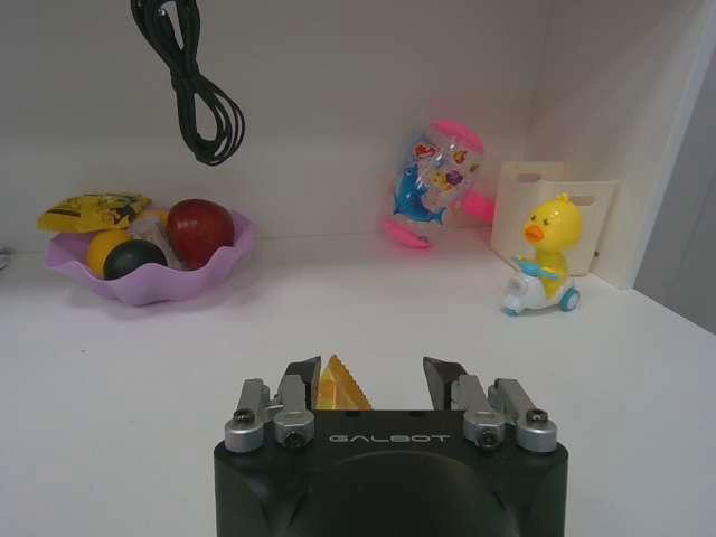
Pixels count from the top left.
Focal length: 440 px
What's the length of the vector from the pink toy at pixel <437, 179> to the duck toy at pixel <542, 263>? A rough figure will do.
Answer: 17cm
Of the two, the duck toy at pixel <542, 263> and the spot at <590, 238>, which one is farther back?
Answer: the spot at <590, 238>
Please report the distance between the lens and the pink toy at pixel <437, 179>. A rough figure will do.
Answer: 55cm
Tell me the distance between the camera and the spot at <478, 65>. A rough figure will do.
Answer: 60cm
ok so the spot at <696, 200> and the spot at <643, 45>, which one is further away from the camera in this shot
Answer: the spot at <696, 200>
